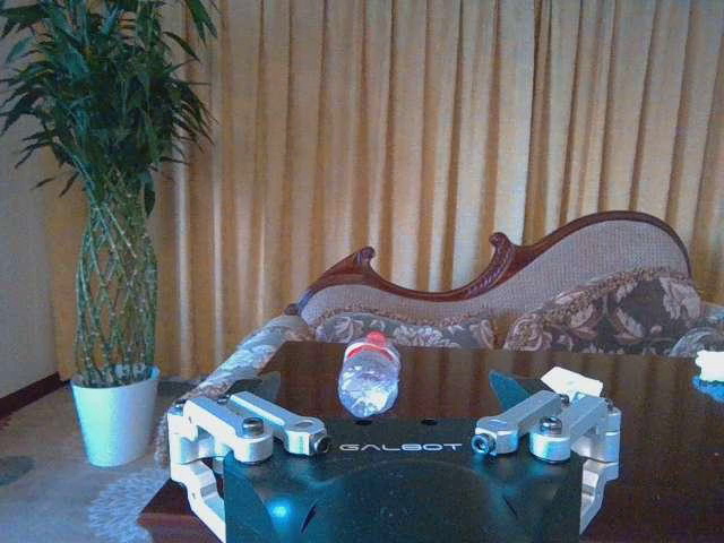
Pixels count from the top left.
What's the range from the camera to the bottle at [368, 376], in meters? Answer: Around 0.464 m.
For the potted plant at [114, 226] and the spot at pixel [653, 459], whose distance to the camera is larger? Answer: The potted plant at [114, 226].
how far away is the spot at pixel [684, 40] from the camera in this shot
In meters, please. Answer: Around 2.283 m.
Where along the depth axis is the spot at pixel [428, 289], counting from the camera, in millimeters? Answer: Around 2468 mm.
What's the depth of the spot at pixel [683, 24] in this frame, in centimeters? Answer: Around 227.6 cm.
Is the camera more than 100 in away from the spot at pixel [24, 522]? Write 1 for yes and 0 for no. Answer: 0
